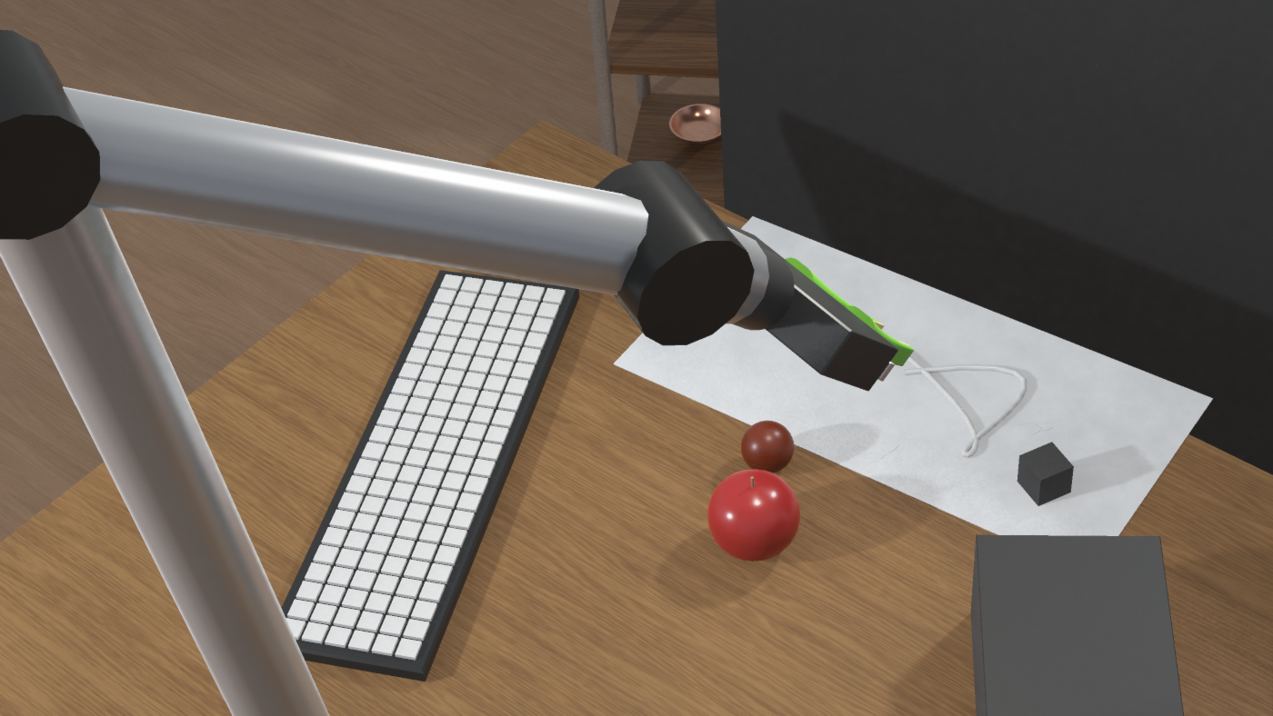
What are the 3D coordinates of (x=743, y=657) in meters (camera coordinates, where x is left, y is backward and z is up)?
(-0.081, -1.715, -0.227)

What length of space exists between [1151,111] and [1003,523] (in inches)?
18.89

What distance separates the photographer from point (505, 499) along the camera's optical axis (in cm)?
184.4

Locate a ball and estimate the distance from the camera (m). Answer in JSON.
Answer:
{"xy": [767, 446], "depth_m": 1.816}

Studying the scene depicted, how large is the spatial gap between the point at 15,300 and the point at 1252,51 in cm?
175.2

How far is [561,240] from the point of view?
1119 mm

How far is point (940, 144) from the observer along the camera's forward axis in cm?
227.2

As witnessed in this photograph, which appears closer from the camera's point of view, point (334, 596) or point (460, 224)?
point (460, 224)

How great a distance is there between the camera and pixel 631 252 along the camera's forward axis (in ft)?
3.727

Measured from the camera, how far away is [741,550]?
174.8 centimetres

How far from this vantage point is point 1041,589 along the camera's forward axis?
162.6 centimetres

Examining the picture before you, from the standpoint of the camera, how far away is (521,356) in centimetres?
193.7

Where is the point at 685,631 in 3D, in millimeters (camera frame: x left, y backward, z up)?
(-37, -1735, -210)

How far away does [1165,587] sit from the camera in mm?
1621

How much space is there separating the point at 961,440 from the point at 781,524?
20.4cm

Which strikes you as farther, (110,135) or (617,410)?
(617,410)

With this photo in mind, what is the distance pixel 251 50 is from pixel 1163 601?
6.968 feet

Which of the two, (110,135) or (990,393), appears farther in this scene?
(990,393)
